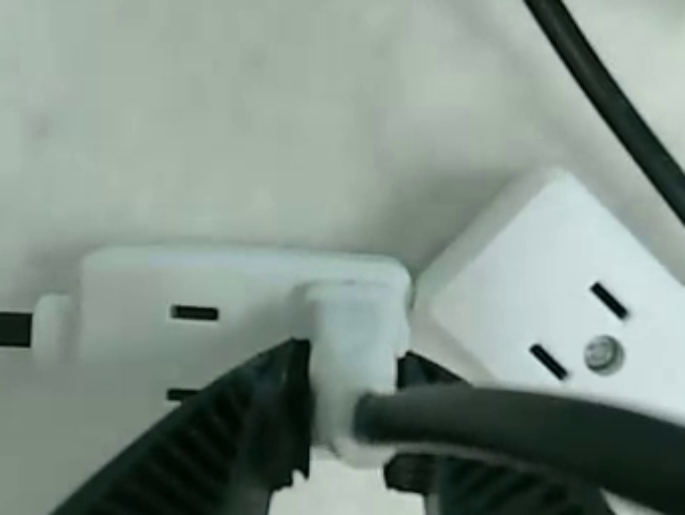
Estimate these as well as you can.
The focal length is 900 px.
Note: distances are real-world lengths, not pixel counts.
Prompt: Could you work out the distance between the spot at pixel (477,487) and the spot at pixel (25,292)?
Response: 75mm

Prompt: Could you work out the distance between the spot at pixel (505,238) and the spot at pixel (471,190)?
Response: 10mm

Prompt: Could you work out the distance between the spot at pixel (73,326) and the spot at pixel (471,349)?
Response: 60mm

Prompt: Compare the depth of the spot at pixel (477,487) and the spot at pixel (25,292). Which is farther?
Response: The spot at pixel (25,292)

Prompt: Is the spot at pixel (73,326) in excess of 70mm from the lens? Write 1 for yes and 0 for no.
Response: 1

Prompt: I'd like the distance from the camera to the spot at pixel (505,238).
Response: 128mm

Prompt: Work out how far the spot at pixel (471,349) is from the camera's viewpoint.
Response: 130mm

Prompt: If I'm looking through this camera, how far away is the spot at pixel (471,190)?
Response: 134mm

